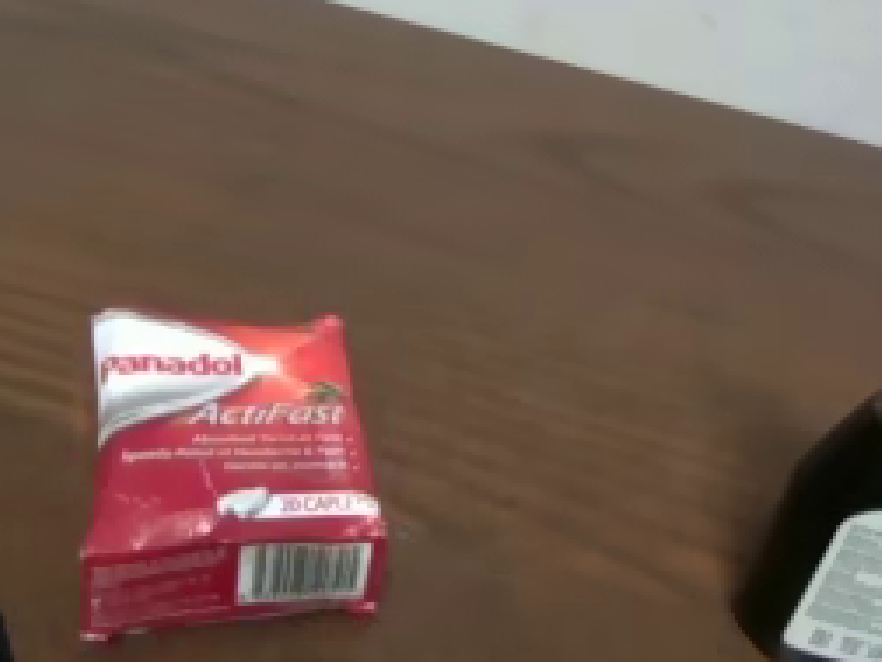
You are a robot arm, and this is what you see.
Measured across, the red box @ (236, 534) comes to 2.5in.
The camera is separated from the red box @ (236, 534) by 10.4in.
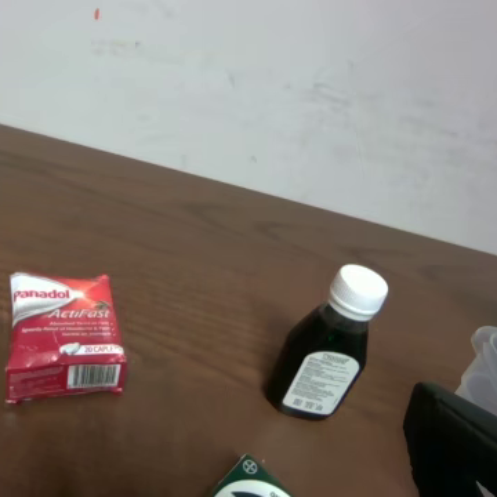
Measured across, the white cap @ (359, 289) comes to 1.2in.
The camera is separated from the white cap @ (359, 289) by 10.0in.
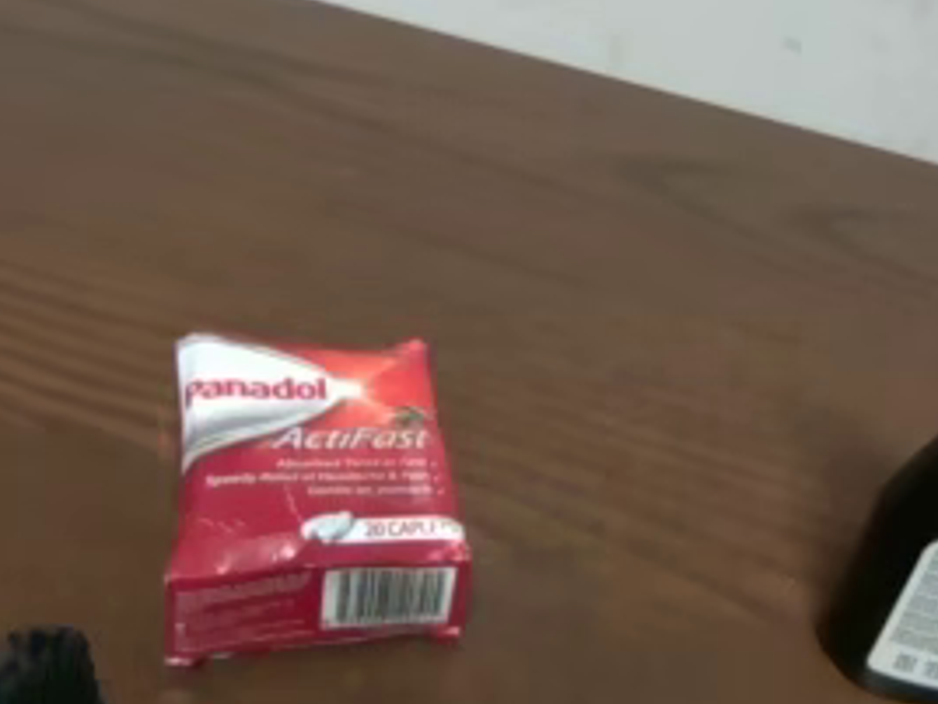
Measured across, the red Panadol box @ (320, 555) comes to 2.5in.
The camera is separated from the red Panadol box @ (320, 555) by 10.4in.
